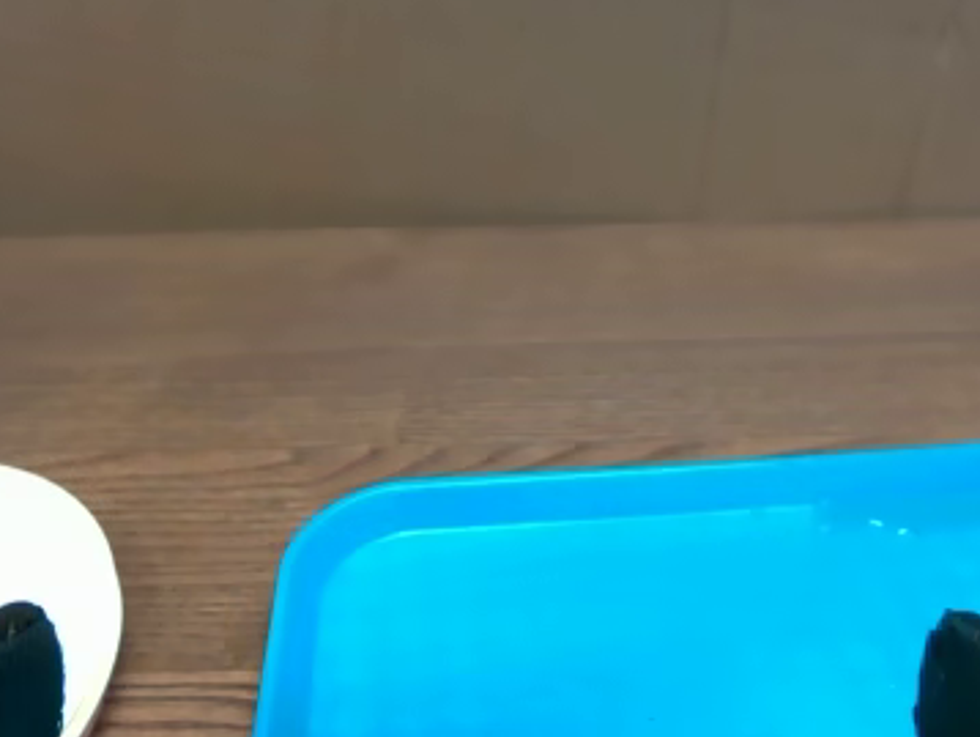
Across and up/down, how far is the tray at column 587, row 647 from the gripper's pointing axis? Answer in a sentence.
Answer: To center the tray at column 587, row 647 on the tool axis, the gripper moves 1.3 in right and 6.0 in down.
